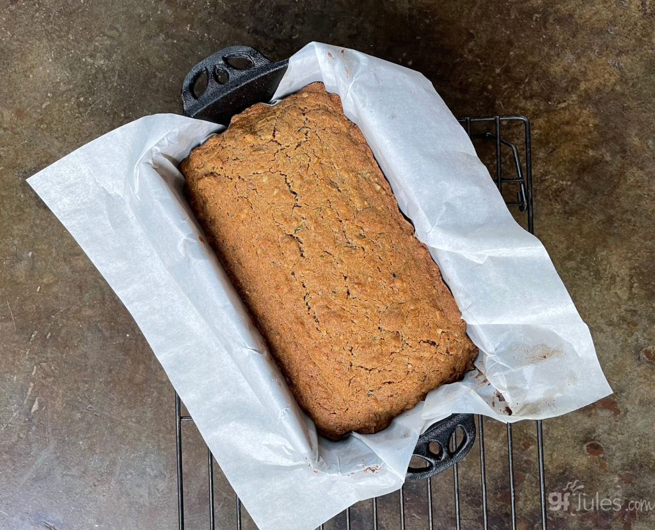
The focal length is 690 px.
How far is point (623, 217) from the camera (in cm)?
57.2
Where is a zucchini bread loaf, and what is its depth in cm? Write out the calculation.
Pixel: (327, 261)
Opposite edges: (243, 112), (408, 408)
Size in pixels = √((408 − 243)² + (408 − 112)²) = 339 px
Actual size ≈ 20.9 cm
Depth = focal length × actual size ÷ size in pixels = 690 × 20.9 ÷ 339 = 42.5 cm
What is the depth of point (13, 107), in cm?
56.8
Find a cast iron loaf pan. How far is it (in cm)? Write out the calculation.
Pixel: (261, 85)
Opposite edges: (212, 56), (454, 462)
Size in pixels = √((454 − 212)² + (462 − 56)²) = 473 px
Actual size ≈ 29.6 cm
Depth = focal length × actual size ÷ size in pixels = 690 × 29.6 ÷ 473 = 43.2 cm
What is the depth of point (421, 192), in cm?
40.6
